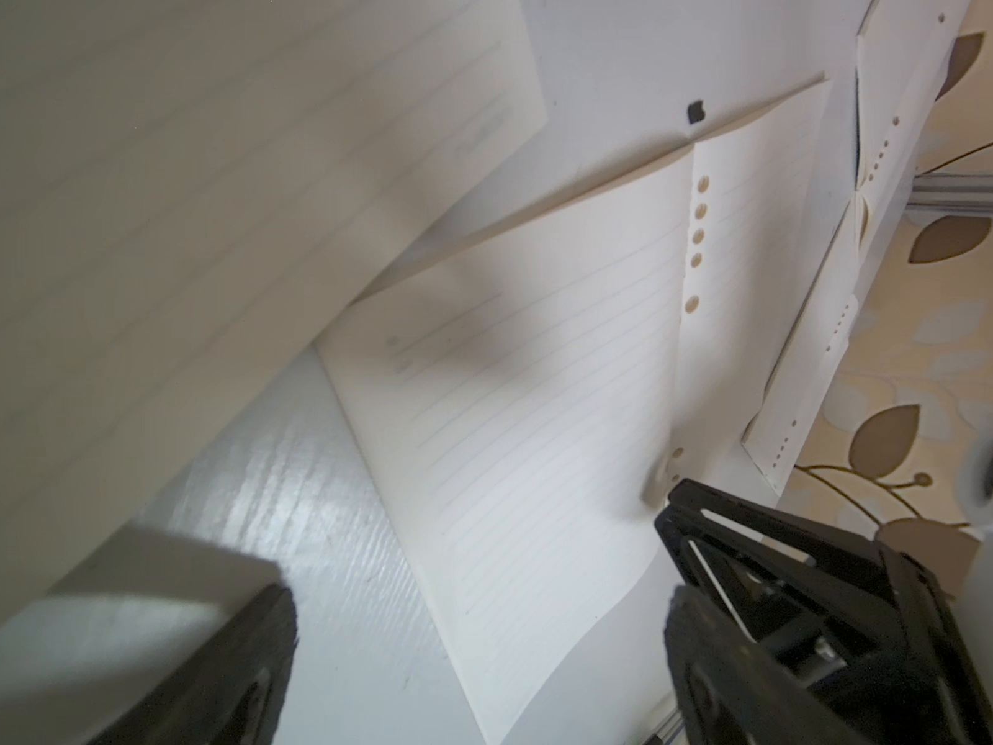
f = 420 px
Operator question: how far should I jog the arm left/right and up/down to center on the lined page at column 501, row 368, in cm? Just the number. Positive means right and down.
+0.6, -3.4

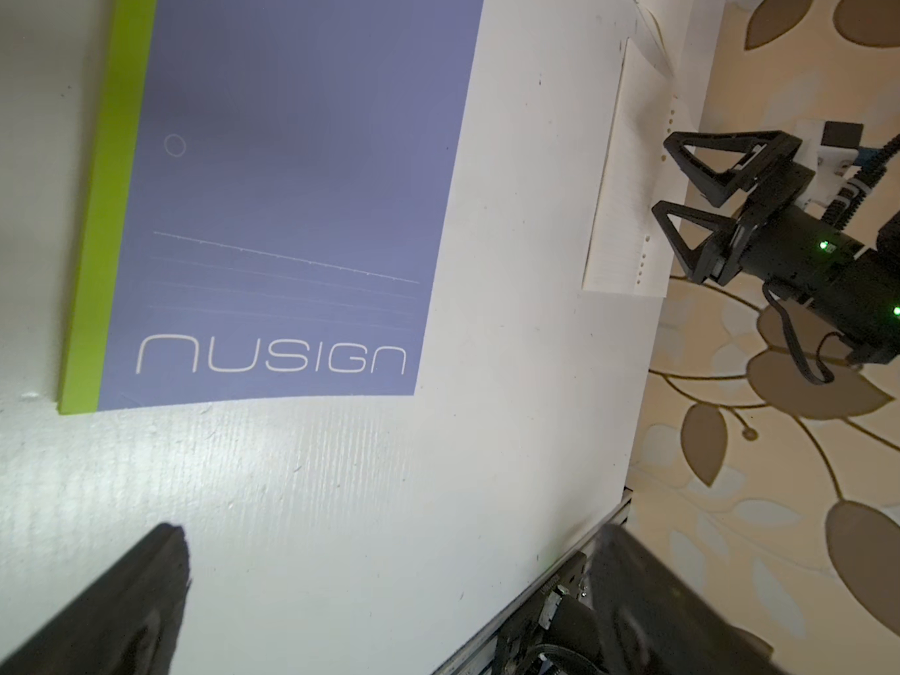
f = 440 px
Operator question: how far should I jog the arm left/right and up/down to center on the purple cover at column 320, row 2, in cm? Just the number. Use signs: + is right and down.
-2.8, -10.6

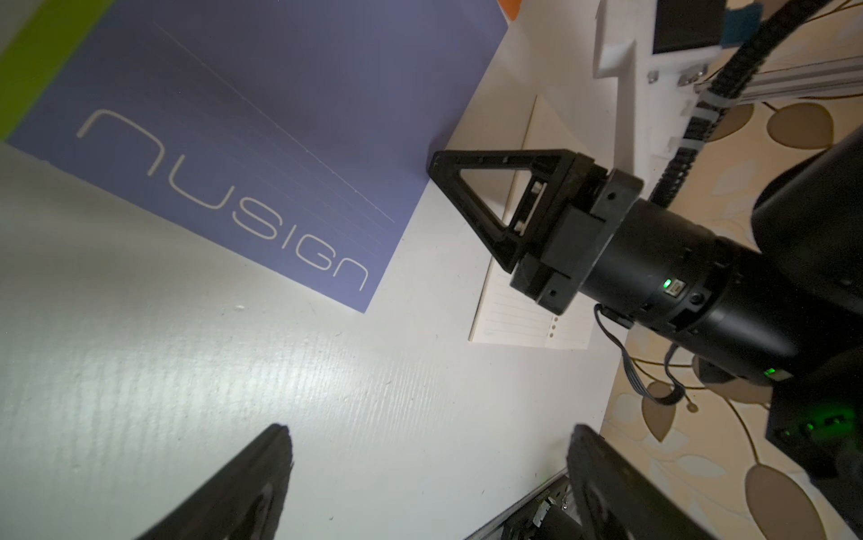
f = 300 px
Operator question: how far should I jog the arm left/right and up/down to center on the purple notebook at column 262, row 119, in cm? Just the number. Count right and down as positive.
-7.4, -8.4

